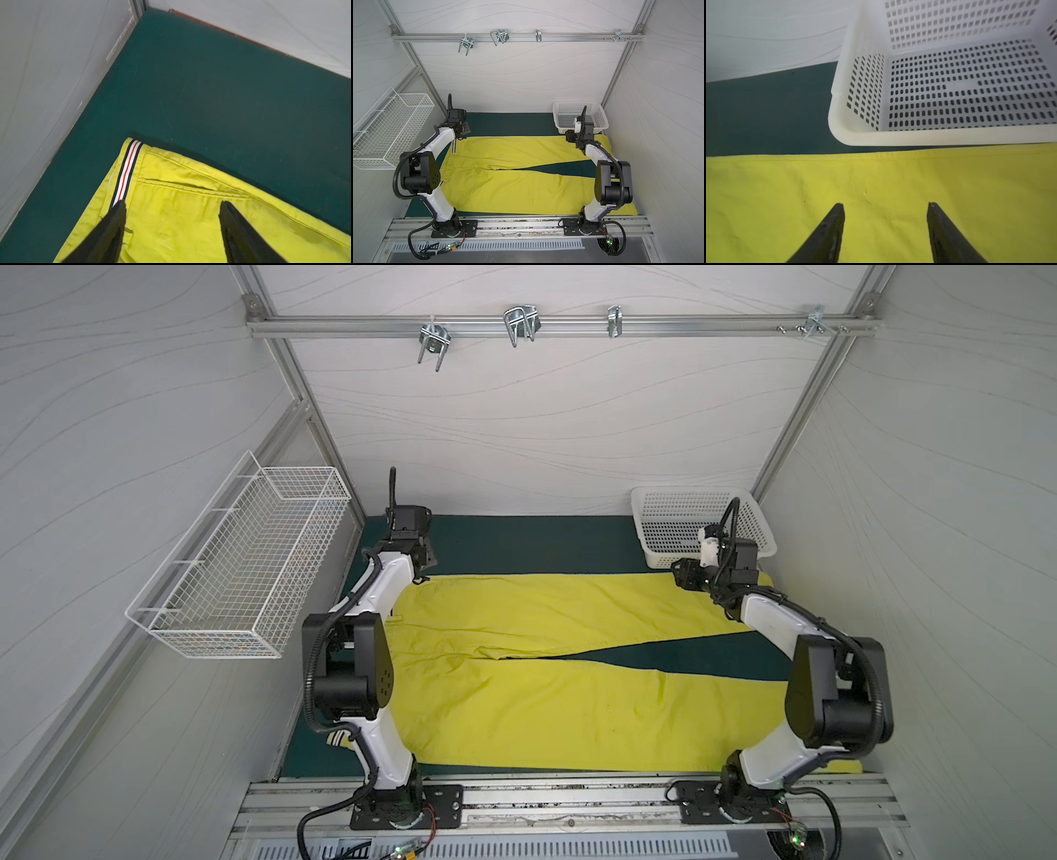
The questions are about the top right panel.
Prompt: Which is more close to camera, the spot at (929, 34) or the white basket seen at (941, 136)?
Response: the white basket seen at (941, 136)

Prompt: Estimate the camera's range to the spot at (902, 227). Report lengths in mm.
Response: 200 mm

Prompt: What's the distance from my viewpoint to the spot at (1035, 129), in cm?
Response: 12.0 cm

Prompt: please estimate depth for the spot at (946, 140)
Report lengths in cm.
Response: 13.4 cm

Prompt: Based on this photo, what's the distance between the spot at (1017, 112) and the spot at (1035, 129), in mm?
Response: 139 mm

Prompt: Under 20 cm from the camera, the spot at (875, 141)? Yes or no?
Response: yes

